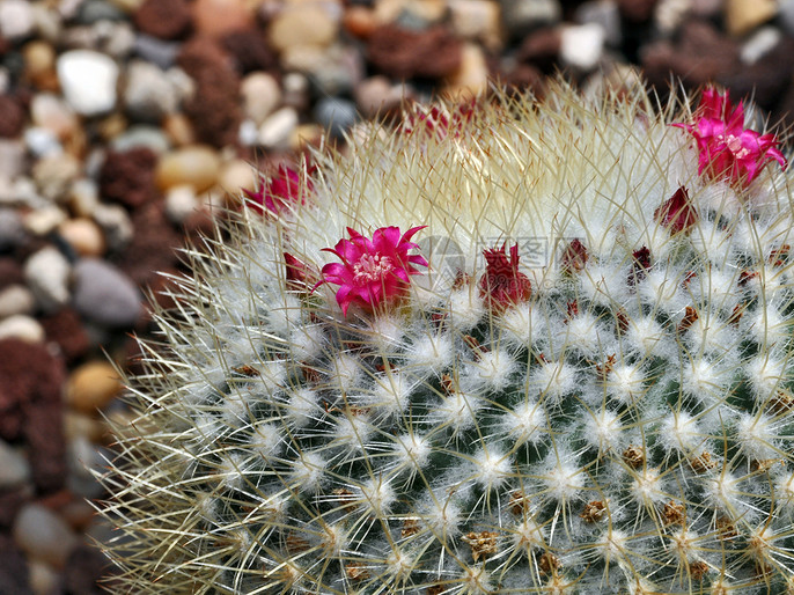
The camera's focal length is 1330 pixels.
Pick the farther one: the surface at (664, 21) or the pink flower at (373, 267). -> The surface at (664, 21)
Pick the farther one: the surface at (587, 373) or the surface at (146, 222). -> The surface at (146, 222)
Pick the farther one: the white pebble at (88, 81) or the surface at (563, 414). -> The white pebble at (88, 81)
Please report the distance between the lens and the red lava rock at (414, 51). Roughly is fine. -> 11 inches
